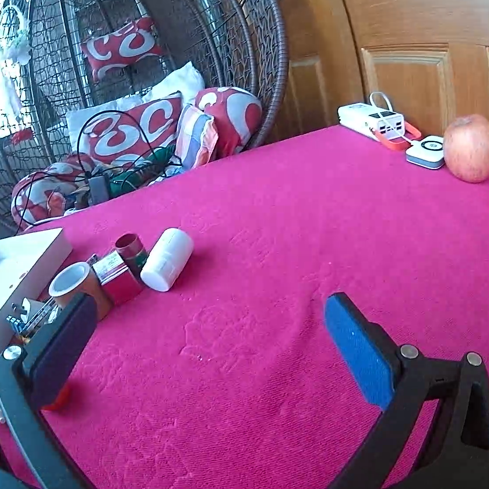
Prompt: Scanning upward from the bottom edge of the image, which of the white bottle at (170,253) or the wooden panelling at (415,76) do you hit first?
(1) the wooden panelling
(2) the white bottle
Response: 2

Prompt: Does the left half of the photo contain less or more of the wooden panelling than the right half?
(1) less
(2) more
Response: 1

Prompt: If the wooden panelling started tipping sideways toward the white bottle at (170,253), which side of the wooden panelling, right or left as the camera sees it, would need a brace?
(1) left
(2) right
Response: 1

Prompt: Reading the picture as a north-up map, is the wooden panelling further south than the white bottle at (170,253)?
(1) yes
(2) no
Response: 2

